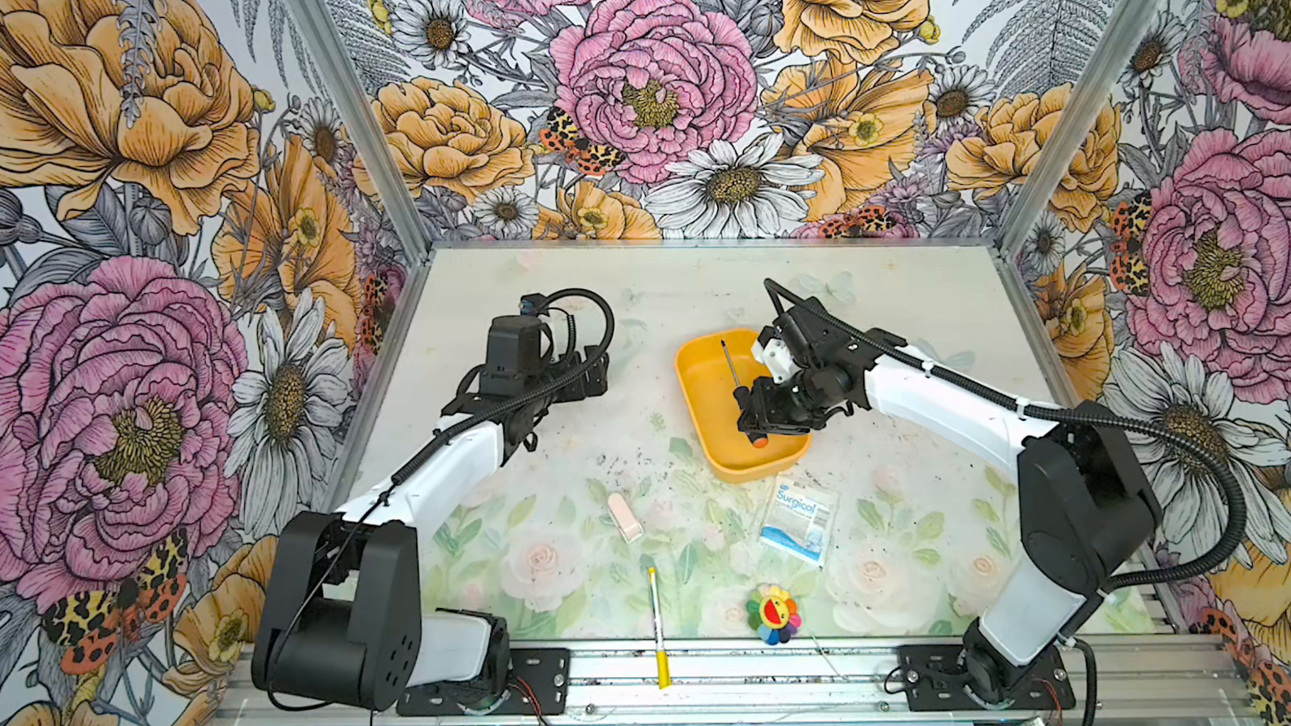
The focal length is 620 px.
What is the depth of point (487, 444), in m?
0.605
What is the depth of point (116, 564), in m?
0.610
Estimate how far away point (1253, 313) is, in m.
0.743
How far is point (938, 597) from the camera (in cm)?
82.4
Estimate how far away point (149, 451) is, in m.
0.648
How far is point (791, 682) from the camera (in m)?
0.769
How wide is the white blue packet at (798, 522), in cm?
9.8
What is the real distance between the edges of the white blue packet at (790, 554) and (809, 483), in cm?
10.3
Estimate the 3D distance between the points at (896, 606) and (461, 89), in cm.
101.2
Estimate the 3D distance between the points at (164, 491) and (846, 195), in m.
1.095
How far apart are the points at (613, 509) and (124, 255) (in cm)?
61.7
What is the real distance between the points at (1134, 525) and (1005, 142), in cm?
80.0
